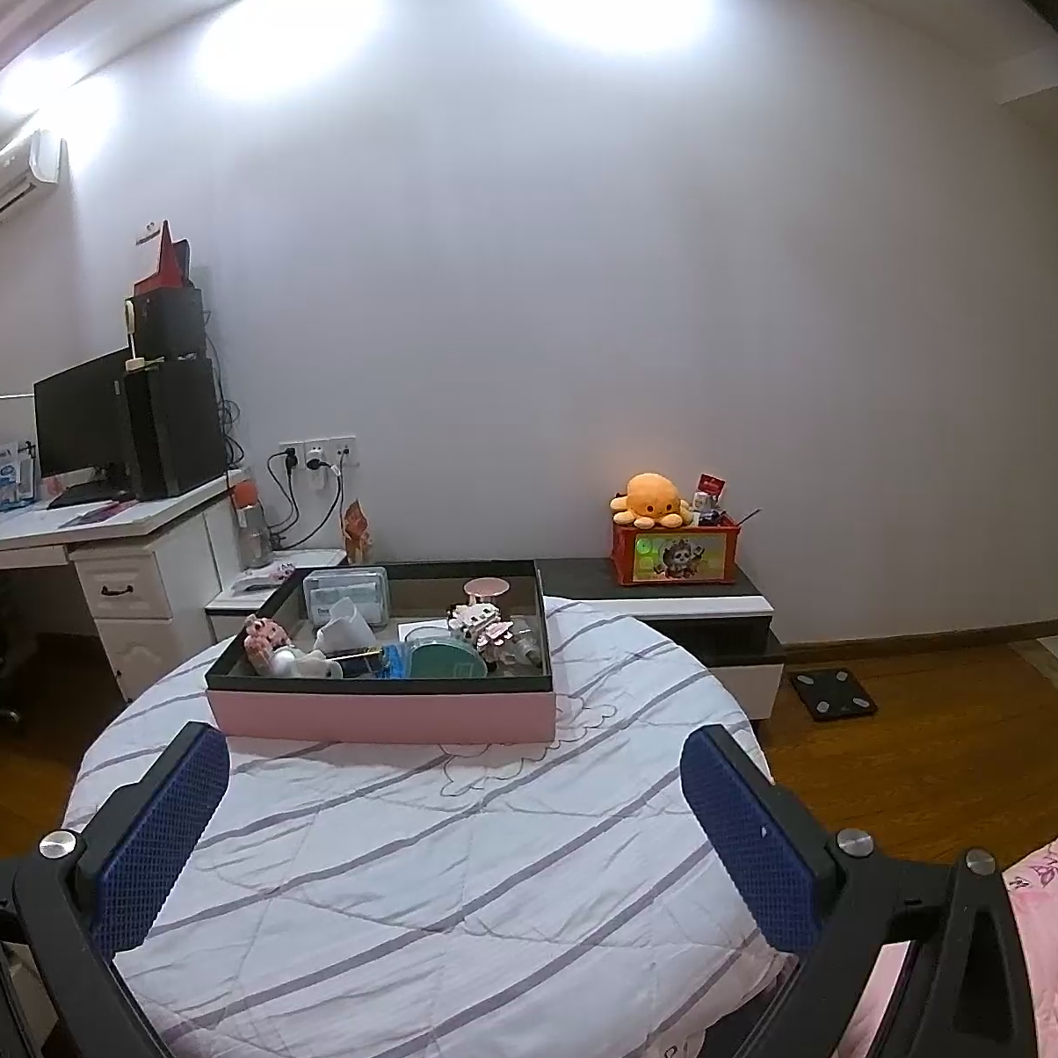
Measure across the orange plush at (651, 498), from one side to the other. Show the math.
Real span ≈ 13.9 cm
Edge pixels: (650, 472), (653, 527)
Span in pixels = √((653 − 650)² + (527 − 472)²) = 55 px
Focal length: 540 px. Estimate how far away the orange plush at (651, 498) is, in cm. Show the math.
Distance = focal length × real span ÷ span in pixels = 540 × 13.9 ÷ 55 = 136.5 cm
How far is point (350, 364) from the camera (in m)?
1.462
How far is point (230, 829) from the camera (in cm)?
32.2
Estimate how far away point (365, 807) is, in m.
0.346
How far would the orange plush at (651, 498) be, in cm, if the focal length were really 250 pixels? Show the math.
Distance = focal length × real span ÷ span in pixels = 250 × 13.9 ÷ 55 = 63.2 cm
